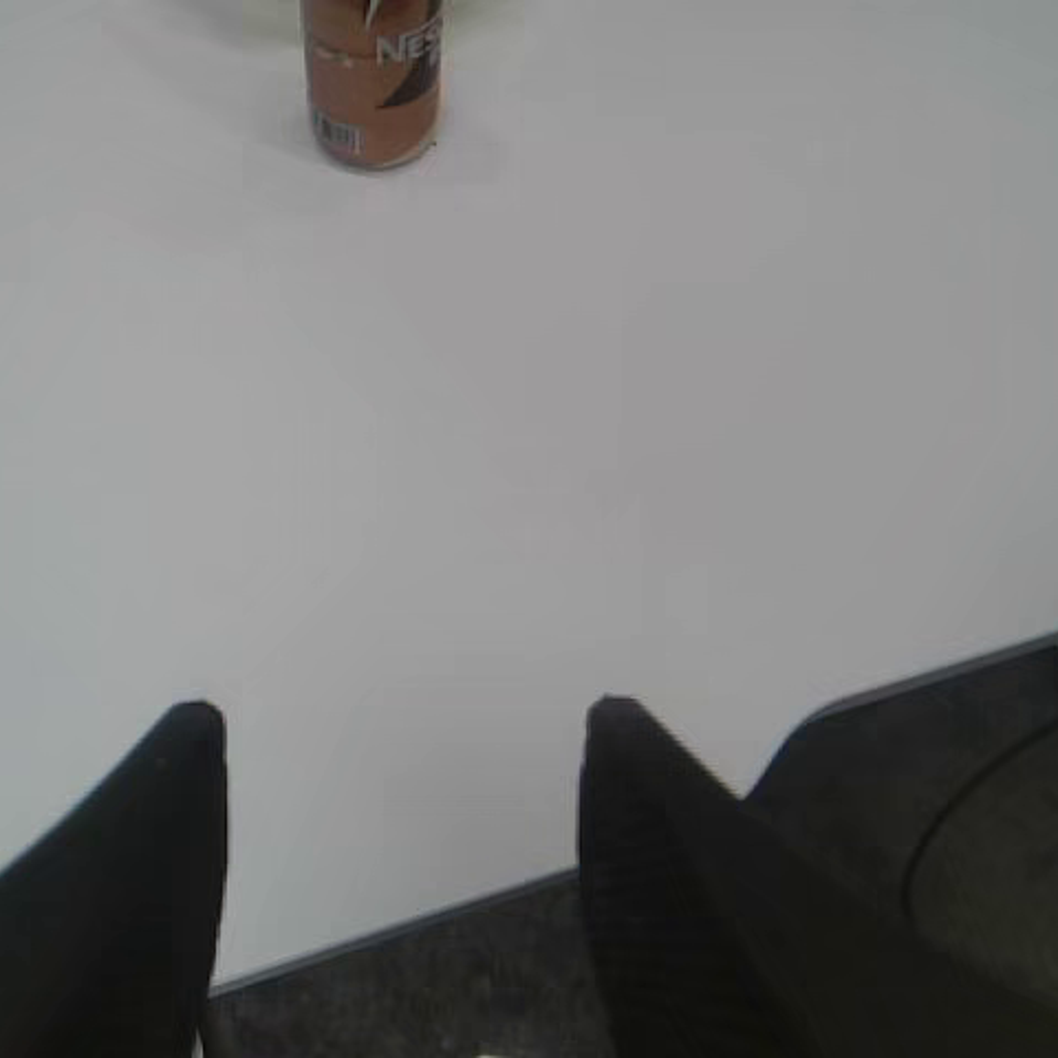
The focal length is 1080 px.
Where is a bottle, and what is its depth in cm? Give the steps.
Position in the image: (371, 49)
Edge pixels: (309, 84), (439, 84)
Apparent size = 439 − 309 = 130 px
Physical size ≈ 5.5 cm
Distance = focal length × physical size ÷ apparent size = 1080 × 5.5 ÷ 130 = 45.7 cm
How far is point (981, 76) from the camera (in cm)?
52.4
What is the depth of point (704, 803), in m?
0.094
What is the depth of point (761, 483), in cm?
40.3
